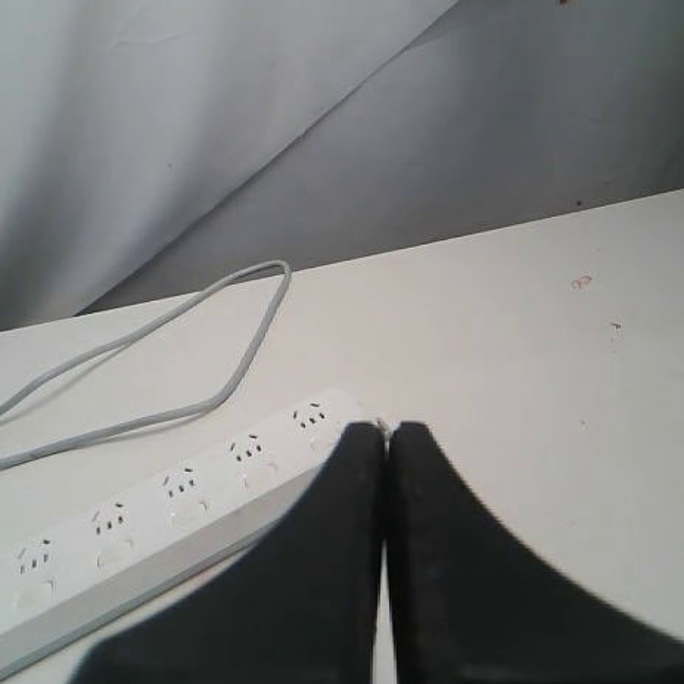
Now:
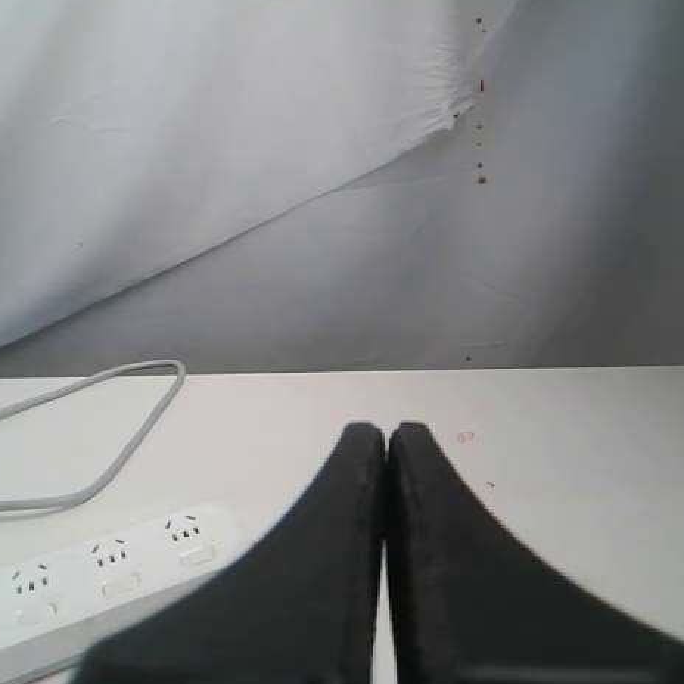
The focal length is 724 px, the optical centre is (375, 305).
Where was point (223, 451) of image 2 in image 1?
[338, 340]
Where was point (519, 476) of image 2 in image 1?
[645, 316]
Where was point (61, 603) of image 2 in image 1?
[210, 500]
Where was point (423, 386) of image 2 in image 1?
[531, 241]
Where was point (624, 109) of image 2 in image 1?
out of view
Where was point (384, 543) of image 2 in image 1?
on the gripper
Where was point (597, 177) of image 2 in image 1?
out of view
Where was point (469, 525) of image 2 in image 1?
on the gripper
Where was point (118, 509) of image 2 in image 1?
[249, 408]
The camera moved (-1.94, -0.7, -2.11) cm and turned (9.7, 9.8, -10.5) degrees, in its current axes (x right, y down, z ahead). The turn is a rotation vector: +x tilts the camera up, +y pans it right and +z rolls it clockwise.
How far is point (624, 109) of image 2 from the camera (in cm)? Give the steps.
In image 1: out of view, so can't triangulate
Depth ≈ 68.1 cm
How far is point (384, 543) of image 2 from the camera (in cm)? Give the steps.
In image 1: it moves with the camera, so can't triangulate
Depth ≈ 10.2 cm
